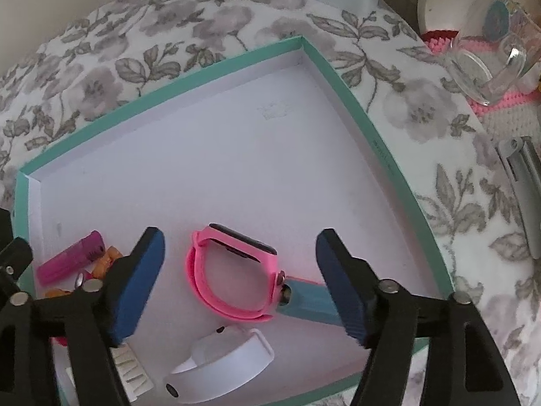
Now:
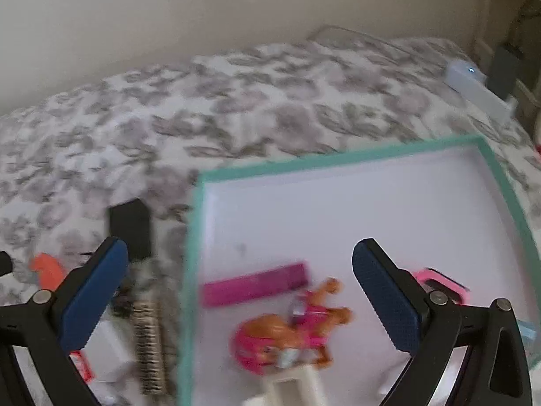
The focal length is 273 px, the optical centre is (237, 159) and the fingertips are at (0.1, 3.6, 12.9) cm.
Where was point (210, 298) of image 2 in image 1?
[40, 280]
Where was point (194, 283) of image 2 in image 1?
[32, 268]
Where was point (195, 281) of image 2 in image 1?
[32, 266]
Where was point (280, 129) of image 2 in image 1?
[87, 98]
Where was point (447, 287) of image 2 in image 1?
[236, 249]
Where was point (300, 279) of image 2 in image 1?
[93, 250]
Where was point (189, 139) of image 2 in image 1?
[28, 134]
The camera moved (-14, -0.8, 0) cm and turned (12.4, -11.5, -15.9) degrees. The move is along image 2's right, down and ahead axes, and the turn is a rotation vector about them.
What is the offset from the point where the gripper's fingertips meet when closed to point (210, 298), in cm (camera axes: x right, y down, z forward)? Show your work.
In image 1: (40, 280)
Lens distortion: too large to triangulate
Depth: about 18.7 cm
Right of the camera: about -2.1 cm
Down from the camera: about 10.6 cm
Offset = (right, down, depth) - fingertips = (-2.1, 10.6, 18.7) - (0.1, 3.6, 12.9) = (-2.2, 7.0, 5.8) cm
Between the fingers? no
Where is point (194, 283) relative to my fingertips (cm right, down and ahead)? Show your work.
In image 1: (32, 268)
Lens distortion: too large to triangulate
Depth: about 18.6 cm
Right of the camera: about -3.2 cm
Down from the camera: about 9.2 cm
Offset = (right, down, depth) - fingertips = (-3.2, 9.2, 18.6) - (0.1, 3.6, 12.9) = (-3.3, 5.6, 5.7) cm
Between the fingers? no
